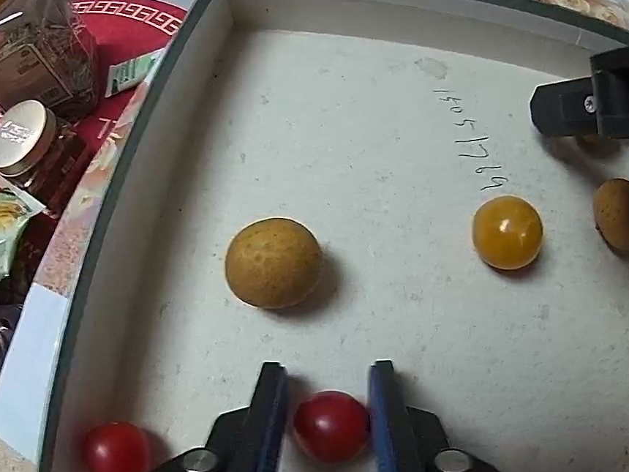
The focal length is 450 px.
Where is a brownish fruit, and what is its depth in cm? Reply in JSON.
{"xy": [622, 206], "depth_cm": 12.7}
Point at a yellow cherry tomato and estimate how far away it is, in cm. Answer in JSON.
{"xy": [508, 230], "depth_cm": 12.4}
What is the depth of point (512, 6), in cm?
14.6
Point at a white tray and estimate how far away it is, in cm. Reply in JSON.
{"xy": [309, 94], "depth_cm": 16.4}
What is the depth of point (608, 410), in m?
0.123
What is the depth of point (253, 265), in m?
0.118
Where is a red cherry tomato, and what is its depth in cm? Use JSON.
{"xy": [330, 424], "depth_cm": 10.9}
